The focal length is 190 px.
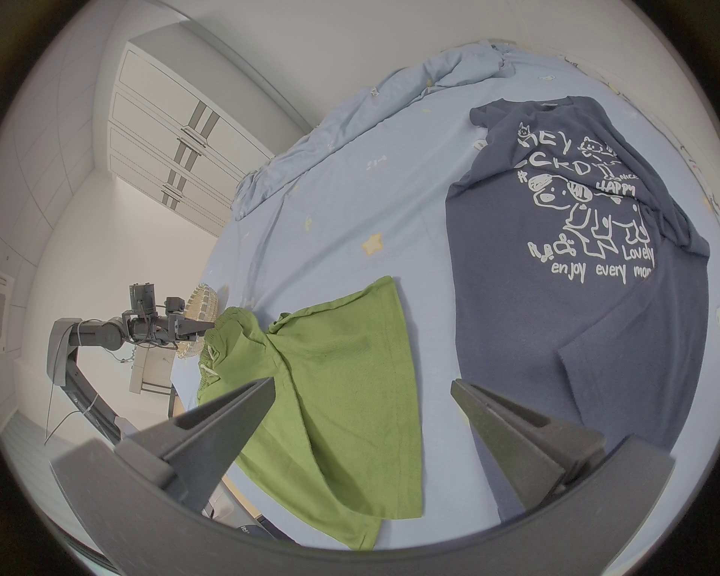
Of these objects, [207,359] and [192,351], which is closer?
[207,359]

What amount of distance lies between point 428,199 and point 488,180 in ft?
0.28

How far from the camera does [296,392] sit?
0.24 meters

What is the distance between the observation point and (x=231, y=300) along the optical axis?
1.701 ft

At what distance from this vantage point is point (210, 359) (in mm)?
361

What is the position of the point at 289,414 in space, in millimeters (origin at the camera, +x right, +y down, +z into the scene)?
(-95, 173, 228)

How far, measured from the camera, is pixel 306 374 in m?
0.24

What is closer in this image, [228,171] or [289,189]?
[289,189]

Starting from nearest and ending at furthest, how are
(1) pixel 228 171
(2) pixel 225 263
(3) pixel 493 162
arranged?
(3) pixel 493 162 → (2) pixel 225 263 → (1) pixel 228 171

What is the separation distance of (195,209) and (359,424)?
2.41 metres

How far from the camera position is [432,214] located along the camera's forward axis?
9.44 inches

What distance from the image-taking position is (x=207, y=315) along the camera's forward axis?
0.48m

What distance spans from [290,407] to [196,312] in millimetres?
678

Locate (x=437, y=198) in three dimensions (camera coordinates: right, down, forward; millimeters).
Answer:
(109, -125, 245)

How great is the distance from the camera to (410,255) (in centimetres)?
23.4

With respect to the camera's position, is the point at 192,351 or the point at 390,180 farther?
the point at 192,351

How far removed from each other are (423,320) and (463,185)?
181mm

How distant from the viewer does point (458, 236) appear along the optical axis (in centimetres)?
20.5

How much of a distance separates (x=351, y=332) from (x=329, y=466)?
0.524 ft

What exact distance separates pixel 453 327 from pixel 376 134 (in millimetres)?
533

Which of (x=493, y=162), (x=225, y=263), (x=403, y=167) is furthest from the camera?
(x=225, y=263)

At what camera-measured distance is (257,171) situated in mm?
992

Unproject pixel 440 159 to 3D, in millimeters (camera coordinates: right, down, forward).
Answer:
(135, -214, 272)
